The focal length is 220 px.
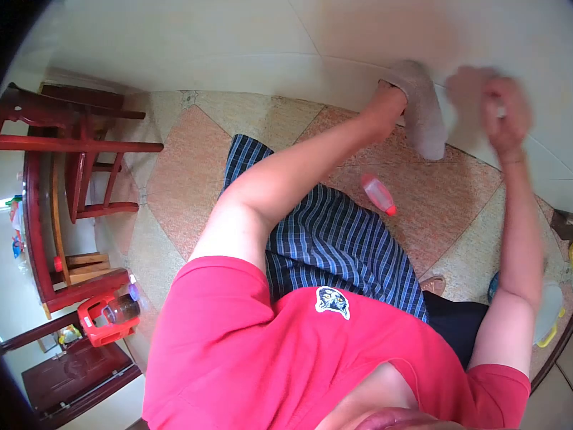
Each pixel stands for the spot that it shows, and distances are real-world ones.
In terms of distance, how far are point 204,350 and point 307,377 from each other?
0.076m

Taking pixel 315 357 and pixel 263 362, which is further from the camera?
pixel 315 357

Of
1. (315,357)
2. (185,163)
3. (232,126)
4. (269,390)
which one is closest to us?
(269,390)

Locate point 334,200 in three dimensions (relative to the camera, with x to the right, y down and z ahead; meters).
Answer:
(0.087, -0.027, 0.400)

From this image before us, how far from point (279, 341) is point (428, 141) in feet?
1.157

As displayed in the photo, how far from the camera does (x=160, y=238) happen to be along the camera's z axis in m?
0.996

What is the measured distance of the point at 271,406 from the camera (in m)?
0.099

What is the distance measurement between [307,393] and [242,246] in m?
0.146

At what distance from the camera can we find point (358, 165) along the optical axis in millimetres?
602

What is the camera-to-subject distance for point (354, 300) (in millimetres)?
220

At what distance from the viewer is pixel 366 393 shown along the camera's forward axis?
0.143 meters

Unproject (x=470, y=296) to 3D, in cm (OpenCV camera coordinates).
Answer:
(58.2, 26.6, 49.1)

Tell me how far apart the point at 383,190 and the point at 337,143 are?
0.128 metres

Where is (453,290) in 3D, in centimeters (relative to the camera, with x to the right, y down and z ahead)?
(51.4, 23.8, 51.5)

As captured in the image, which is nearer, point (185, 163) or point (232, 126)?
point (232, 126)

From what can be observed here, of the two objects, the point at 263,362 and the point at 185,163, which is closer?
the point at 263,362

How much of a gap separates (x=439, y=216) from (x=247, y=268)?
57.1 cm

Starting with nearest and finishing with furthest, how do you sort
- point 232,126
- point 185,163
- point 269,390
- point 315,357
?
point 269,390
point 315,357
point 232,126
point 185,163

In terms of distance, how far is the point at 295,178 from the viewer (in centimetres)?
27.1

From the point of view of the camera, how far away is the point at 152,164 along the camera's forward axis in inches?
38.11

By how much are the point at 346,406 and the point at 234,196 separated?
0.839ft

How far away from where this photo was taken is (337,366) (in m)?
0.154

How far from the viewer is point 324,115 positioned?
62.2cm
